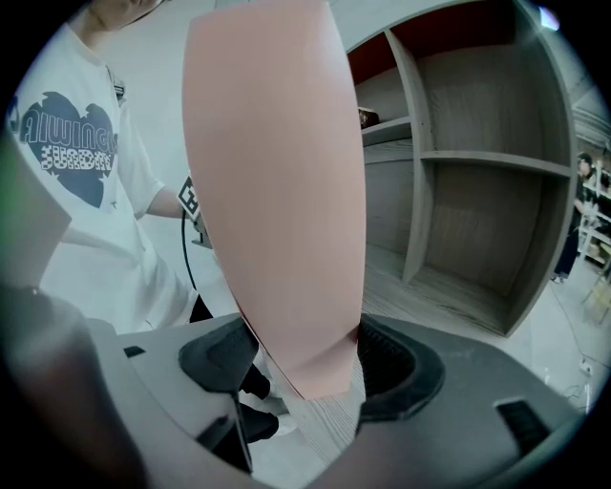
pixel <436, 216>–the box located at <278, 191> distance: 16.5 in.
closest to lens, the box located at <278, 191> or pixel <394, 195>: The box located at <278, 191>.
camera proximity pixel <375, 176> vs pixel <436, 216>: Pixel <436, 216>.
